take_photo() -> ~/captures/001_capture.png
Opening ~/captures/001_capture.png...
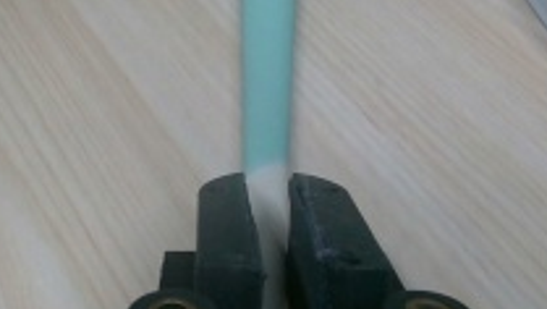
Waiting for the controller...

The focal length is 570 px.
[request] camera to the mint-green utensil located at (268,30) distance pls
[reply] 13.7 cm
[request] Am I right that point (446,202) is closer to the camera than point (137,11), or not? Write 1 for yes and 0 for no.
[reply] 1
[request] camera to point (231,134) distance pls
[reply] 12.5 cm
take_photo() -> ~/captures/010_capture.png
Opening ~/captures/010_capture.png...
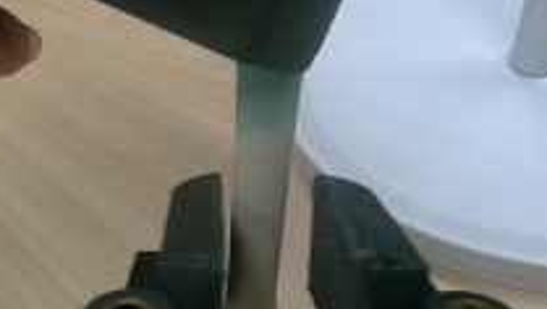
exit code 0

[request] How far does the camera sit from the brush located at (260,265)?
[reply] 9.3 cm
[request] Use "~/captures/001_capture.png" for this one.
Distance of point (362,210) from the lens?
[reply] 12.0 cm
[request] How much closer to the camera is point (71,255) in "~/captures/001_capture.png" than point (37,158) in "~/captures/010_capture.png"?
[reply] 13.2 cm
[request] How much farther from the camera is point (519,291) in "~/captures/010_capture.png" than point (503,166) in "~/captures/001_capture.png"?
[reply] 5.2 cm
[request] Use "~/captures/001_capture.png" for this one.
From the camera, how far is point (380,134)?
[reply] 13.0 cm
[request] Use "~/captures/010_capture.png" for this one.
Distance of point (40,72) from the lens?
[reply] 30.0 cm
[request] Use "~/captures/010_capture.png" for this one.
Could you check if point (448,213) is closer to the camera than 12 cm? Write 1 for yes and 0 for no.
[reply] 0
